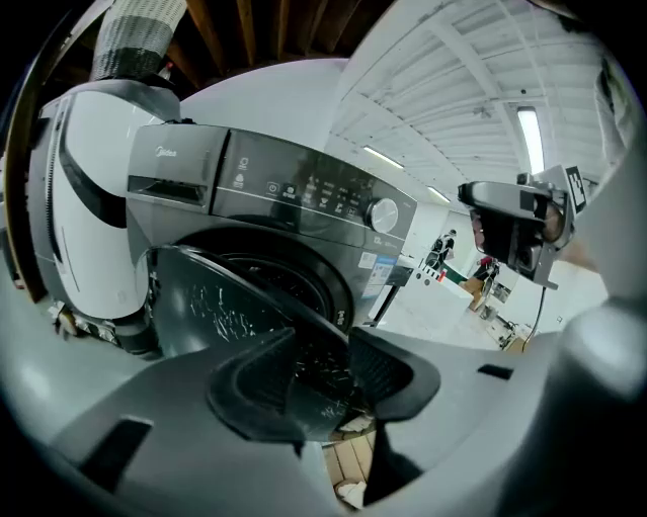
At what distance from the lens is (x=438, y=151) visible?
2.410 meters

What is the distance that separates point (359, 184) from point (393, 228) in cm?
11.9

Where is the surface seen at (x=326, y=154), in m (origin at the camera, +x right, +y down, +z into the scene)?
(0.005, -0.167, 0.216)

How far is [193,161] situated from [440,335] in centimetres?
312.1

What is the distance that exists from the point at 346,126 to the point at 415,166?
2.232 m

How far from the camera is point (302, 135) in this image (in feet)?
4.425

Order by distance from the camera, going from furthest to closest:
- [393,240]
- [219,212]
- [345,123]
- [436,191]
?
[436,191] → [345,123] → [393,240] → [219,212]

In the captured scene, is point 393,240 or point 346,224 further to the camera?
point 393,240

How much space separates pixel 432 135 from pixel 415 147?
2.101ft

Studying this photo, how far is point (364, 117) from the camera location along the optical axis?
2315 mm

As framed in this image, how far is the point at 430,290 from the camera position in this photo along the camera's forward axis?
2.224 metres

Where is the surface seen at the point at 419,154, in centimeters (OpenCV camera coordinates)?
(232.1, -250.9, 289.9)

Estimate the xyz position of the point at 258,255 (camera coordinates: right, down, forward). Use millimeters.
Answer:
(-110, -5, 247)

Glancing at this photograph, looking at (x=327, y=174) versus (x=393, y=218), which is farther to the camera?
(x=393, y=218)

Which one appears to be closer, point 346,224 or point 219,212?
point 219,212

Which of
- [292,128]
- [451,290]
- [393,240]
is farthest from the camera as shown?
[451,290]

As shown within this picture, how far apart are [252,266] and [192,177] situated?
6.93 inches

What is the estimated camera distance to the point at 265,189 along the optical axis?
0.695ft

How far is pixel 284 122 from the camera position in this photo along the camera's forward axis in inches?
48.15

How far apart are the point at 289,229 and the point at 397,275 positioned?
944mm

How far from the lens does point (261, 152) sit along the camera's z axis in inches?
7.49

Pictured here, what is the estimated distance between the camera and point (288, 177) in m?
0.214

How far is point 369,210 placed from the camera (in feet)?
0.869
